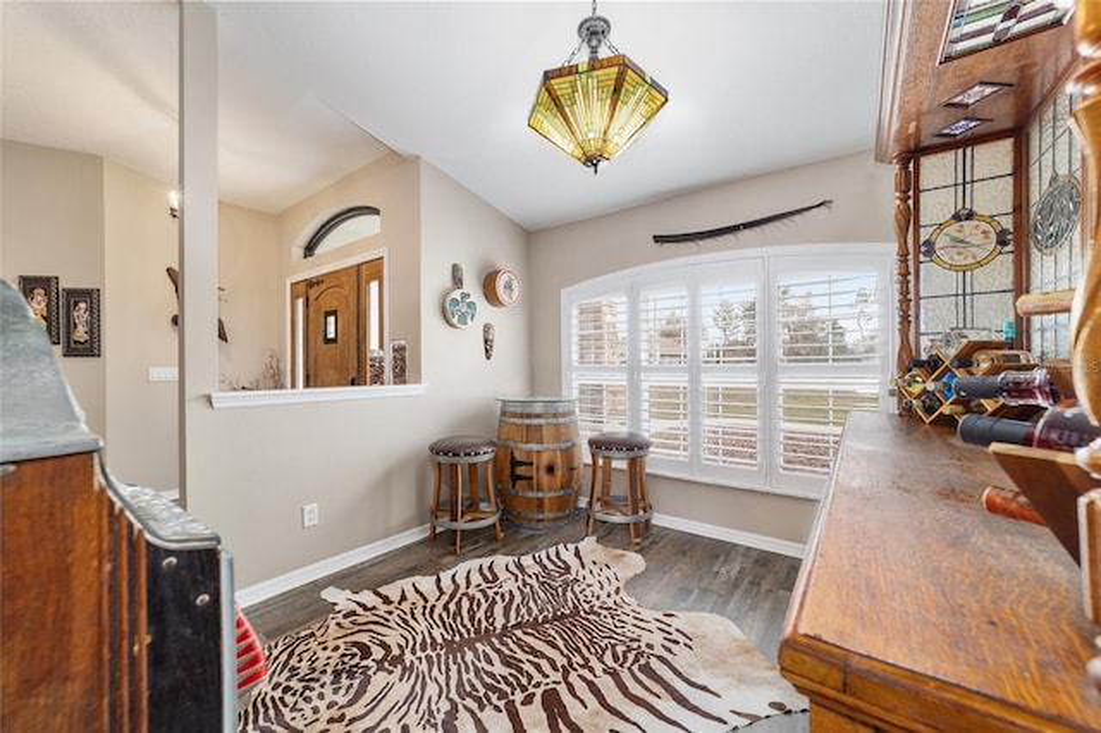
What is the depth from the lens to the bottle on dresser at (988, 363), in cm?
102.5
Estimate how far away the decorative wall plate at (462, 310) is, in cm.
318.5
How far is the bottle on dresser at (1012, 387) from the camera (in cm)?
66.1
